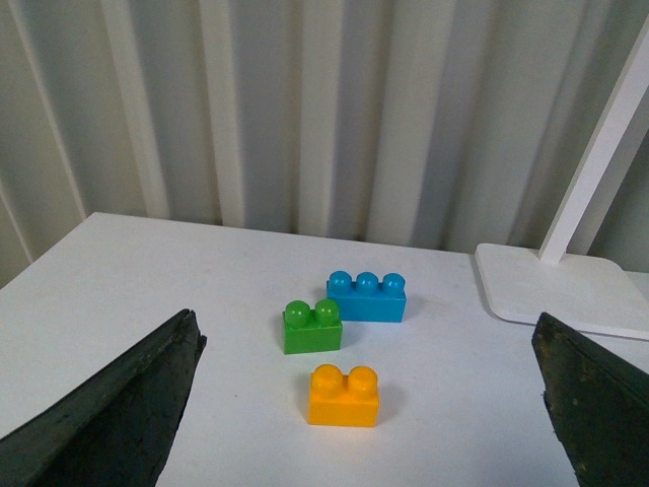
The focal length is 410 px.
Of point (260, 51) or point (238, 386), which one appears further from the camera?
point (260, 51)

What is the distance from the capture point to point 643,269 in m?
0.673

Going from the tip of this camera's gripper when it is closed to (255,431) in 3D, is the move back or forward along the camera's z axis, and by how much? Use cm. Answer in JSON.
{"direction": "forward", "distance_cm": 27.1}

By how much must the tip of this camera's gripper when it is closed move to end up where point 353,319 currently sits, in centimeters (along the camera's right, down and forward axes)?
(2.8, 6.5, 40.0)

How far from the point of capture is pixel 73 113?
2.179 feet

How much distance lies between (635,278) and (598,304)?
16.4cm

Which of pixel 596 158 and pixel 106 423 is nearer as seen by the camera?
pixel 106 423

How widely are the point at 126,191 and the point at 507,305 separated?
0.668m

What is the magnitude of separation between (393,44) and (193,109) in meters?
0.323

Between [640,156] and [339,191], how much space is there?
46.2 centimetres

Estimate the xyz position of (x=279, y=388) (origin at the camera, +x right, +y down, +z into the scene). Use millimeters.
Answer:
(-45, 142, 415)

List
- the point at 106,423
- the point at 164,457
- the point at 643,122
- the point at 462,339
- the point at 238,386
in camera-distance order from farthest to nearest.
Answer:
the point at 643,122 > the point at 462,339 > the point at 238,386 > the point at 164,457 > the point at 106,423

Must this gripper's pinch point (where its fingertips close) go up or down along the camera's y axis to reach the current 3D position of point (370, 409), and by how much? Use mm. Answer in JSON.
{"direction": "down", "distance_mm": 124}

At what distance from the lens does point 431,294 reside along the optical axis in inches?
22.17

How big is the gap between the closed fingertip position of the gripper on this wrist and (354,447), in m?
0.309

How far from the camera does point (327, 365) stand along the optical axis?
0.372 meters

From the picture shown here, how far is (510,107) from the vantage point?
1.872 feet

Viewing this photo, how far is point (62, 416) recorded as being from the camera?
0.211ft

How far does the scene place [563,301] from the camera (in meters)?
0.542

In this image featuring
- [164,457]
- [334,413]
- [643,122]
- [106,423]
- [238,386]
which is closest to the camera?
[106,423]

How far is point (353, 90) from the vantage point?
0.594 m

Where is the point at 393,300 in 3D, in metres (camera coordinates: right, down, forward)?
(0.084, 0.061, 0.484)

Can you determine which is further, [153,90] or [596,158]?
[153,90]

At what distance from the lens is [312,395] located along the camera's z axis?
36.3 centimetres

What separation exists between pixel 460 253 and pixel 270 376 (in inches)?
15.44

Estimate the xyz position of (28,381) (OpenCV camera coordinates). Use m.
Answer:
(-0.299, 0.134, 0.407)

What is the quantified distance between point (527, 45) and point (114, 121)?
63.5 cm
